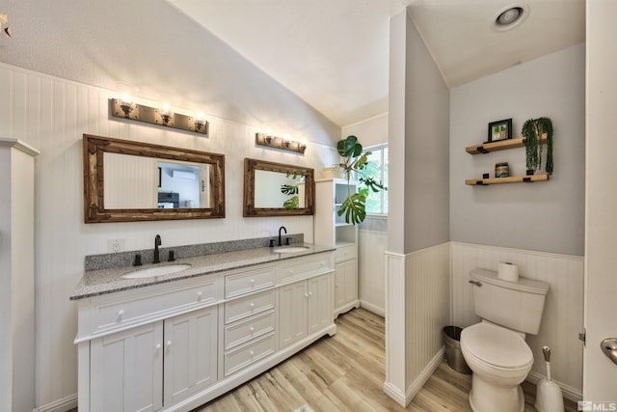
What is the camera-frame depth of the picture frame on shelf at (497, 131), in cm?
191.0
